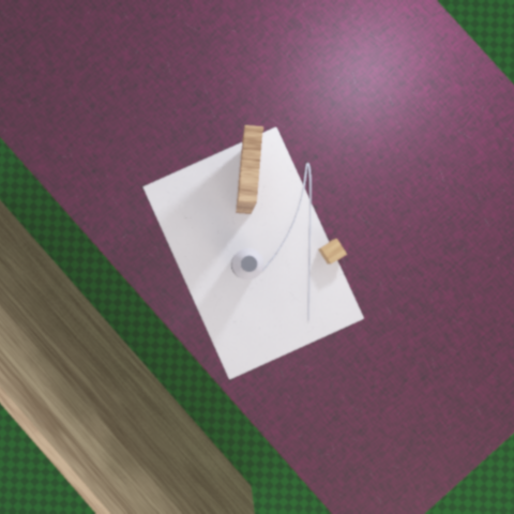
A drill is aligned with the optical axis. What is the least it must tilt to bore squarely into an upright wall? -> 86°
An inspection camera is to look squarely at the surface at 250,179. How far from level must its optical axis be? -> 90°
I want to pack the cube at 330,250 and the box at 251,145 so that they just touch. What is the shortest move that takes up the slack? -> 16.3 cm
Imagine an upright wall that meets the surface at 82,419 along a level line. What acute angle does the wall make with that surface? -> 0°
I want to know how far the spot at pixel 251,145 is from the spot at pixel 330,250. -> 29.2 cm
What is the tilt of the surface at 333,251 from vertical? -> 90°
